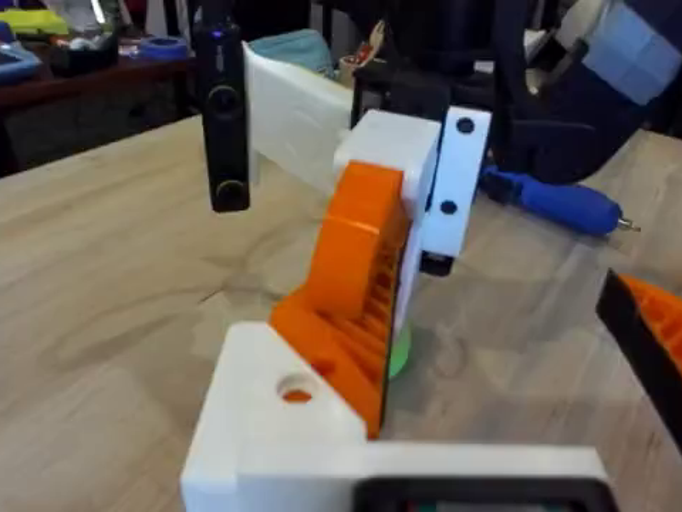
Can you tell how far the point at 137,60 is from the camera?
a) 118.3 cm
b) 215.7 cm
c) 64.9 cm
d) 393.1 cm
a
Between the point at 137,60 and the point at 635,164, what's the distance?
a) 103.6 cm
b) 164.2 cm
c) 260.2 cm
d) 412.5 cm
a
what depth is the point at 581,114 at
a) 56.7 cm
b) 29.0 cm
c) 110.9 cm
d) 216.7 cm
b
So how far away from us is the point at 492,252 in this picture?
a) 51.2 cm
b) 27.2 cm
a
